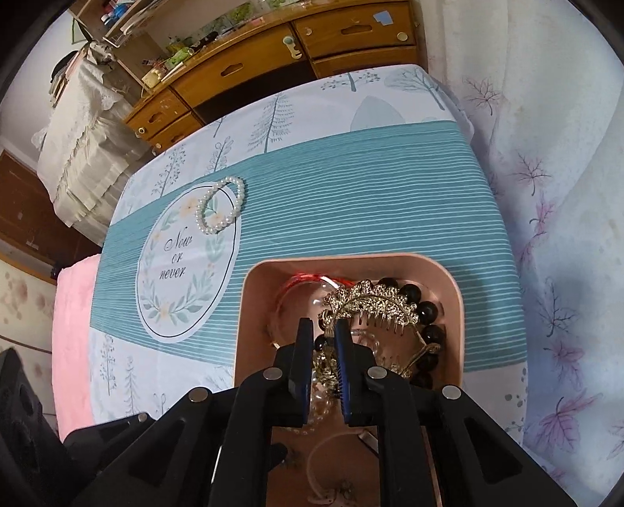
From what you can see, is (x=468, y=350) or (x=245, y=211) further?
(x=245, y=211)

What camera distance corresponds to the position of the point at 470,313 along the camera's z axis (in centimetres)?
13.3

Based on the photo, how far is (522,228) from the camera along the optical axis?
311mm

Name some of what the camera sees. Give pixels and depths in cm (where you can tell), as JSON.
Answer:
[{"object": "gold hair comb", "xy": [375, 302], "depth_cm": 13.5}, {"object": "pink tray", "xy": [453, 285], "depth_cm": 10.3}, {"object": "pearl bracelet", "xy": [221, 210]}]

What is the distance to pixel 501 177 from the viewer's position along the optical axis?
30.4 centimetres

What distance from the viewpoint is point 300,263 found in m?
0.14

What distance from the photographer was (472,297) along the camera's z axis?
13.6cm

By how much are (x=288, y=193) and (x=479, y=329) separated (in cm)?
19.9

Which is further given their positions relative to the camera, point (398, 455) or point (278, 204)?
point (278, 204)

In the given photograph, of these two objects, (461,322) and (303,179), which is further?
(303,179)

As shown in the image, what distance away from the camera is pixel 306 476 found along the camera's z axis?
123 millimetres

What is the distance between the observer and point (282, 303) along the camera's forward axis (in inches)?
6.73

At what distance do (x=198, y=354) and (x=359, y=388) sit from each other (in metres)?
0.19

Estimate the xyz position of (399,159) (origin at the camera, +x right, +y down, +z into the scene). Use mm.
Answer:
(78, -86, 197)

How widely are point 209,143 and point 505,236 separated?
0.40 m

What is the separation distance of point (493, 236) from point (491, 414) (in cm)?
12.9

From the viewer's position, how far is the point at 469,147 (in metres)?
0.18

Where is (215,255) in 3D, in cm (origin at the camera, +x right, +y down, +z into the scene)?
(-9.9, 0.1, 23.3)
